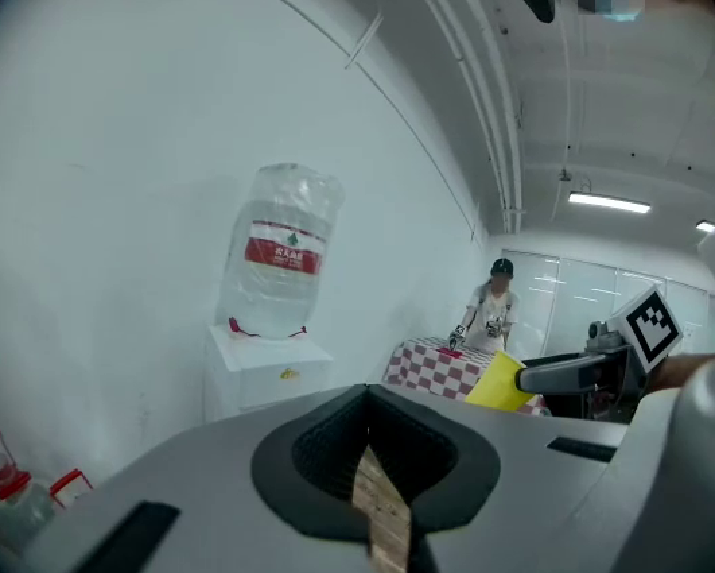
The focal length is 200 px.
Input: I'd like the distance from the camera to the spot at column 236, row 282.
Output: 427 mm.
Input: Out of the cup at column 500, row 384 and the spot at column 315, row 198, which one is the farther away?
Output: The spot at column 315, row 198.
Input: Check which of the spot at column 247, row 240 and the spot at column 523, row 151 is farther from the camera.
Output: The spot at column 523, row 151.
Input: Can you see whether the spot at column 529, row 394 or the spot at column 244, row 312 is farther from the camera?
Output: The spot at column 244, row 312.
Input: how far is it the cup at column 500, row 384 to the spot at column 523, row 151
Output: 2944 mm.
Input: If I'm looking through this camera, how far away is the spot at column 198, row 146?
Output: 397 mm.
